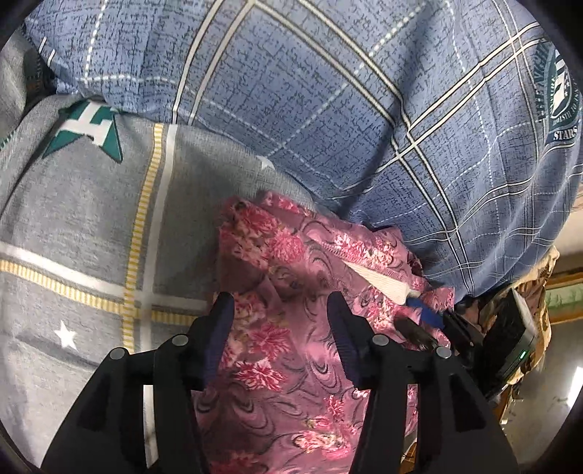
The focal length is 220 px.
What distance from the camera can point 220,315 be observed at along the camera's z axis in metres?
0.095

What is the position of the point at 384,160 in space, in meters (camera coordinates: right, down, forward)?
(0.087, -0.070, 0.172)

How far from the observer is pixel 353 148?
6.61 inches

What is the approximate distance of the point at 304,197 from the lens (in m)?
0.195

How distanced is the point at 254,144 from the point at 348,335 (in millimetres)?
152

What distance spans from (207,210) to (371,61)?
0.149 metres

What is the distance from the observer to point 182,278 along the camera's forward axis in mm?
123

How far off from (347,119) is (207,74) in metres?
0.106

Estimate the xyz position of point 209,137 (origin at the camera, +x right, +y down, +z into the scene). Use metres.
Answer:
(-0.056, -0.077, 0.149)

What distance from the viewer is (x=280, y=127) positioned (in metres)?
0.156

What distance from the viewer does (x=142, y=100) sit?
118 mm

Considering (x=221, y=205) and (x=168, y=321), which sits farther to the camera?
(x=221, y=205)

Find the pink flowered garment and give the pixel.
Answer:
(292, 328)

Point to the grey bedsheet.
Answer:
(73,219)

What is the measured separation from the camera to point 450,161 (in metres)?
0.163

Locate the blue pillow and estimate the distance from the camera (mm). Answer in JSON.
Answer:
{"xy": [328, 109], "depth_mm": 140}

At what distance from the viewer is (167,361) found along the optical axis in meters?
0.064

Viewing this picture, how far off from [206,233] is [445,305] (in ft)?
0.916

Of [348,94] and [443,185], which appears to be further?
[443,185]

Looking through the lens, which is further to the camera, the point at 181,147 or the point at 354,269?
the point at 354,269
